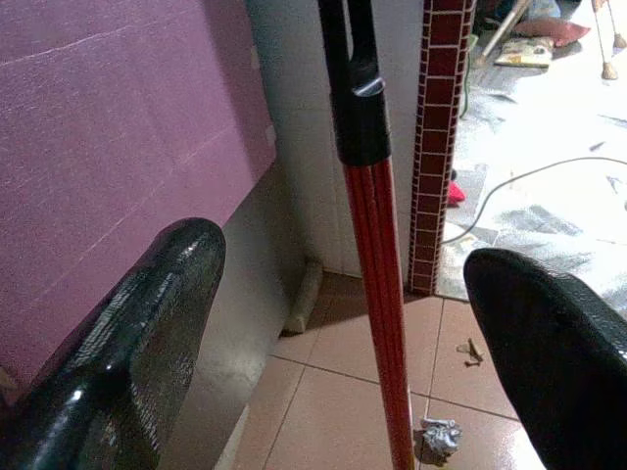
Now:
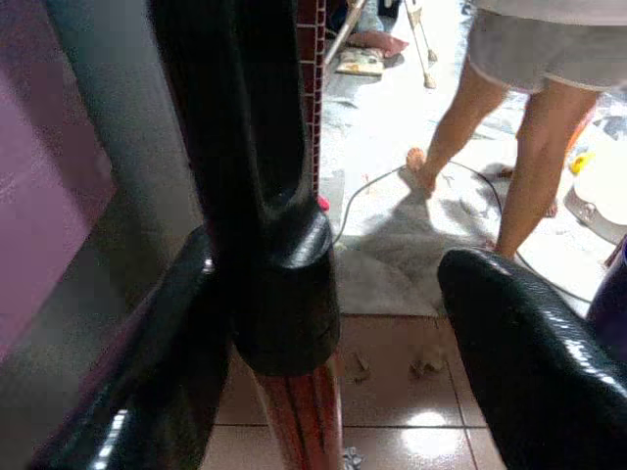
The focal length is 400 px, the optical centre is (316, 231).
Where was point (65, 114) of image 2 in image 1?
[249, 91]
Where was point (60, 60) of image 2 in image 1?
[251, 50]
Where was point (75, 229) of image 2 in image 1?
[246, 180]
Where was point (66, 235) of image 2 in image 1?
[240, 183]
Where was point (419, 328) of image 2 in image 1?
hidden
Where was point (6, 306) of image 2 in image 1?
hidden
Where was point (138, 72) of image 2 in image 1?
[305, 60]
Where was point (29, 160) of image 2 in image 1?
[224, 122]
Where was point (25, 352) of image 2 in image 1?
hidden
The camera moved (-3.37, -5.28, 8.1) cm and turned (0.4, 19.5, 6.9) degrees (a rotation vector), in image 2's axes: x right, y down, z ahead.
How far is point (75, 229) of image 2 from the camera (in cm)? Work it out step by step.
In image 1: (246, 180)
Lens distortion: small
Corrected for the turn = (246, 180) rotated by (-0.4, -19.5, -6.9) degrees = (84, 195)
Shift in y = 195 - 229 = -34 px
Pixels from centre = 195 - 231 = -36 px
Depth = (focal length × move down - pixels from centre × move ahead) / shift = (400 × (-5.28) - (-36) × 8.1) / (-34) = (-2112 - (-291.6)) / (-34) = -1820.4 / (-34) = 53.5 cm
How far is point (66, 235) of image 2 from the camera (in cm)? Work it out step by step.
In image 1: (240, 183)
Lens distortion: small
Corrected for the turn = (240, 183) rotated by (-0.4, -19.5, -6.9) degrees = (77, 199)
Shift in y = 199 - 235 = -36 px
Pixels from centre = 199 - 231 = -32 px
Depth = (focal length × move down - pixels from centre × move ahead) / shift = (400 × (-5.28) - (-32) × 8.1) / (-36) = (-2112 - (-259.2)) / (-36) = -1852.8 / (-36) = 51.5 cm
